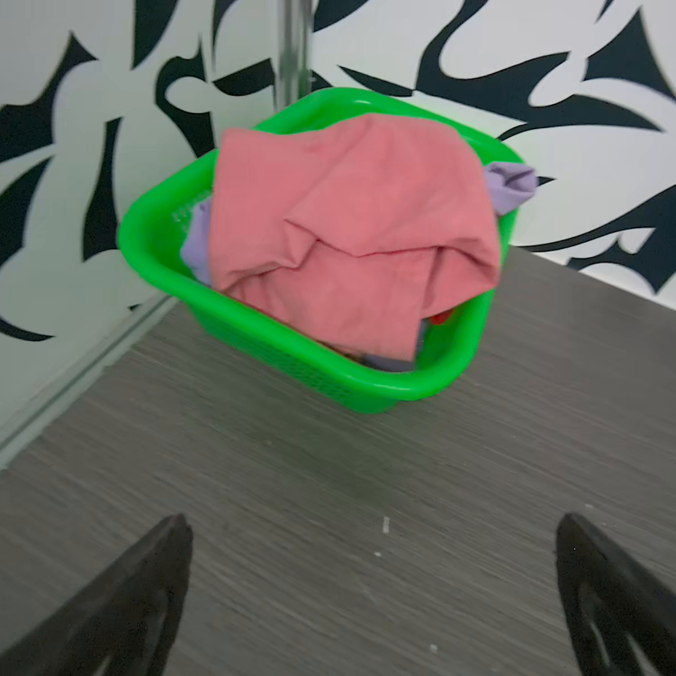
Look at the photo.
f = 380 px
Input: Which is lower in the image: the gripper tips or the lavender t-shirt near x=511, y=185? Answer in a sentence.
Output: In the image, the gripper tips appear lower than the lavender t-shirt near x=511, y=185.
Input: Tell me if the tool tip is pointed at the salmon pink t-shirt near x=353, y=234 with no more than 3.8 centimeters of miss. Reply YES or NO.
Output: YES.
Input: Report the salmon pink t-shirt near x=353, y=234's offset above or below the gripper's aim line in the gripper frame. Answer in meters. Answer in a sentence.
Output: The TCP, moving up or down in gripper coordinates to center on the salmon pink t-shirt near x=353, y=234, needs to go 0.023 meters up.
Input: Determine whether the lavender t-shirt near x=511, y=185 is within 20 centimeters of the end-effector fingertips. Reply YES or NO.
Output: NO.
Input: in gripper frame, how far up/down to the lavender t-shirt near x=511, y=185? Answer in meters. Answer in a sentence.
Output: In the gripper's own frame, the vertical correction needed to align with the lavender t-shirt near x=511, y=185 is 0.037 meters up.
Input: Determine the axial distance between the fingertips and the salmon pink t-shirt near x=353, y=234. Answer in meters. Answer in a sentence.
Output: The approach-axis offset between the TCP and the salmon pink t-shirt near x=353, y=234 is 0.201 meters.
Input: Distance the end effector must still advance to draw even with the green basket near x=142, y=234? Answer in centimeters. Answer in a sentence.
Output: Ignoring sideways offset, the green basket near x=142, y=234 is ahead of the fingertips along the gripper's pointing direction by 20.7 centimeters.
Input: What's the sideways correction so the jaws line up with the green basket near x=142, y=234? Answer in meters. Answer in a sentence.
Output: Taken left-right from the claw, the green basket near x=142, y=234 is located 0.155 meters left.
